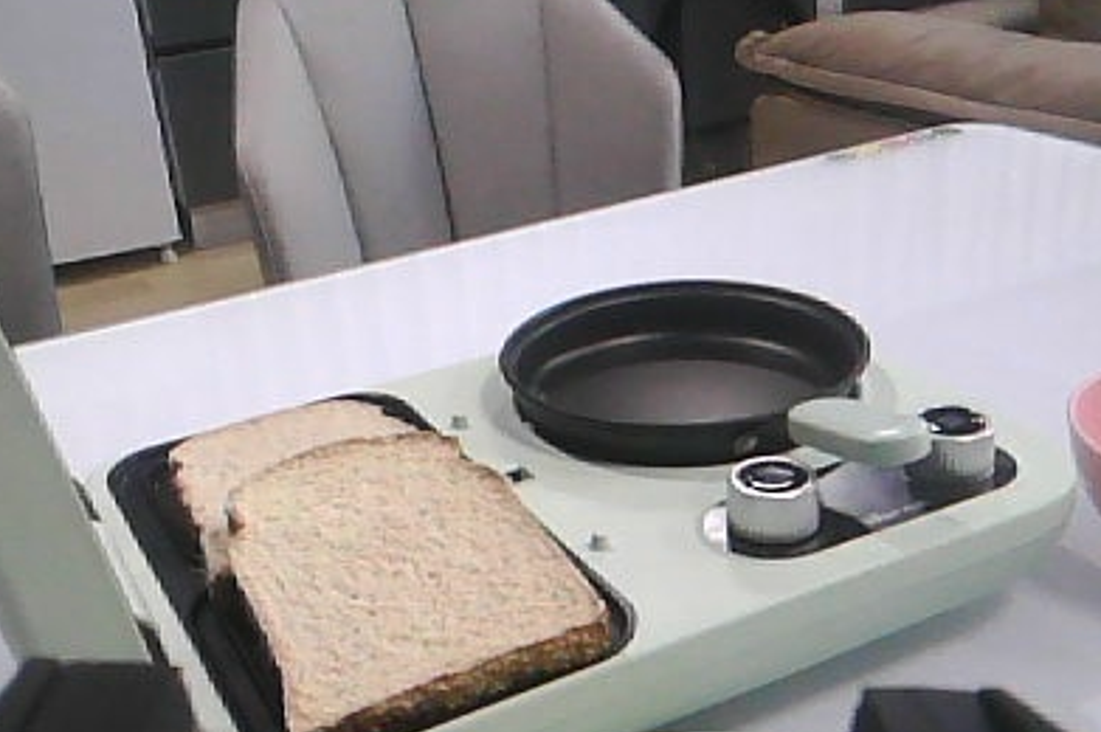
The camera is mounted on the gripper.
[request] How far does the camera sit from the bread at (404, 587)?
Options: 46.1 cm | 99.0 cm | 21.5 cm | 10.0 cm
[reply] 46.1 cm
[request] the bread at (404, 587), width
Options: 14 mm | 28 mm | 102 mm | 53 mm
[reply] 102 mm
